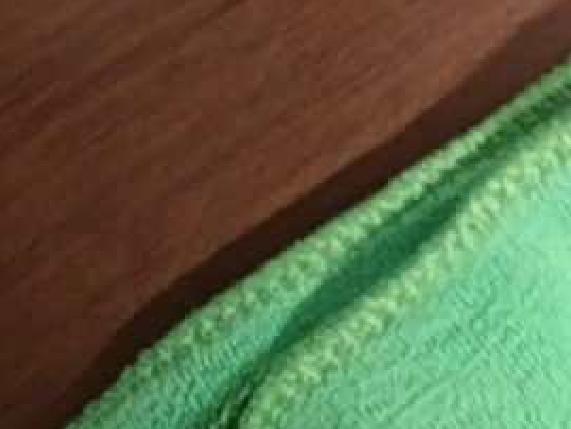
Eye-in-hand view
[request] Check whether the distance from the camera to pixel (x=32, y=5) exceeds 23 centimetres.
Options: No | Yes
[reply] No
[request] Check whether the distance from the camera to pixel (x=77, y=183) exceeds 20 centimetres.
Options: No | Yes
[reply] No
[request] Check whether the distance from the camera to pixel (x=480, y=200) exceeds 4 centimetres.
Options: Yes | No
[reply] Yes
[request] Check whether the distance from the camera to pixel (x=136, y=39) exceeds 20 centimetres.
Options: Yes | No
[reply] No
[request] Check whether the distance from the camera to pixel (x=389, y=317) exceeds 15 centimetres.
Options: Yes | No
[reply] No
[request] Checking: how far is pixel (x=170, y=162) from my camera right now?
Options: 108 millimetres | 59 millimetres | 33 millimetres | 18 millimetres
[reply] 108 millimetres
